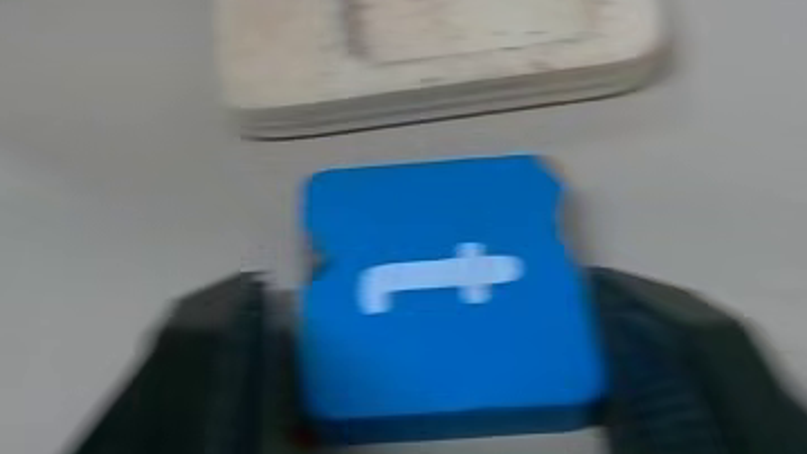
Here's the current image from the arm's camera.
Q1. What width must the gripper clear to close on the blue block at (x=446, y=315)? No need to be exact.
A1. about 3 centimeters

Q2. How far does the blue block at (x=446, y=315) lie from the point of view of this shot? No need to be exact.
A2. about 9 centimeters

